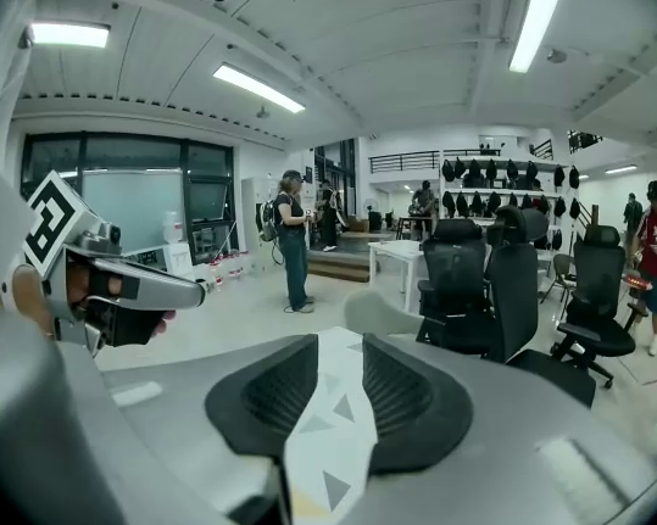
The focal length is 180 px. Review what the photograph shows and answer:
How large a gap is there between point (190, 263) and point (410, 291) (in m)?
2.862

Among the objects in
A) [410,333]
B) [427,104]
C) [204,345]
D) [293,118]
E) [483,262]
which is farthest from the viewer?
[293,118]

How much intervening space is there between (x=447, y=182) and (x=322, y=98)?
202.6cm

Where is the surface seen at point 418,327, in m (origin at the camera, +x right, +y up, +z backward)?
(0.461, -0.342, -0.874)

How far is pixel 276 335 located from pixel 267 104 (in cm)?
318.7

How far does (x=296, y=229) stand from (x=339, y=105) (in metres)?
2.024

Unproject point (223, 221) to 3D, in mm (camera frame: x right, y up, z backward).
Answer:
(-2112, 795, -3370)

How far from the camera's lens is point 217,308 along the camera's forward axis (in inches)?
89.67

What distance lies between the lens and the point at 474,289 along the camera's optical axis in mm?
1153

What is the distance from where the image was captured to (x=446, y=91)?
1.653m

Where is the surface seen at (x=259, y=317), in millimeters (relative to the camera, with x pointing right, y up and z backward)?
(-833, -667, -2133)

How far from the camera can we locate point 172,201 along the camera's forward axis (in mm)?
2463

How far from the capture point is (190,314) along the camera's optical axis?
2088 millimetres

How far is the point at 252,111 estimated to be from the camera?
7.564 feet

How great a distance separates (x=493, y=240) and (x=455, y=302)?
1.089 metres

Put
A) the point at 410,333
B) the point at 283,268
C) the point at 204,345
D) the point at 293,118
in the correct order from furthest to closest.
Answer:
the point at 283,268, the point at 293,118, the point at 204,345, the point at 410,333

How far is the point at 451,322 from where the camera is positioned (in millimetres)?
1062

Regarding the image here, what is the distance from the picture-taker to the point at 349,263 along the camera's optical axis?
11.690 ft

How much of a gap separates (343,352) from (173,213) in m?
2.818

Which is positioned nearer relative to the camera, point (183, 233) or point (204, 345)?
point (204, 345)

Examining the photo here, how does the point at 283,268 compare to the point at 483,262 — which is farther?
the point at 283,268

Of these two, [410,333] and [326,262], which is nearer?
[410,333]

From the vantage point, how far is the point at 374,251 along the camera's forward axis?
2.212 meters
